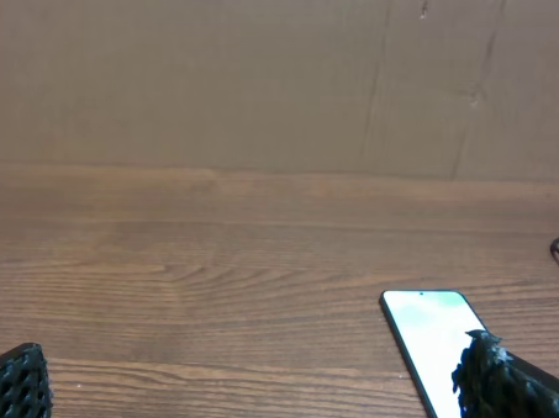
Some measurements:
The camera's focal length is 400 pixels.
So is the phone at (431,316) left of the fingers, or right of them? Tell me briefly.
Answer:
The side of the gripper that the phone at (431,316) is on is the right.
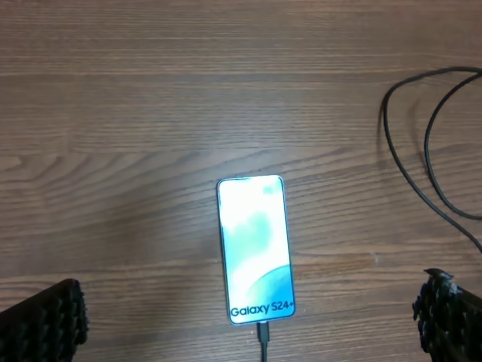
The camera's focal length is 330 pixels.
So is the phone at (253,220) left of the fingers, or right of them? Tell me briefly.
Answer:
The side of the gripper that the phone at (253,220) is on is the right.
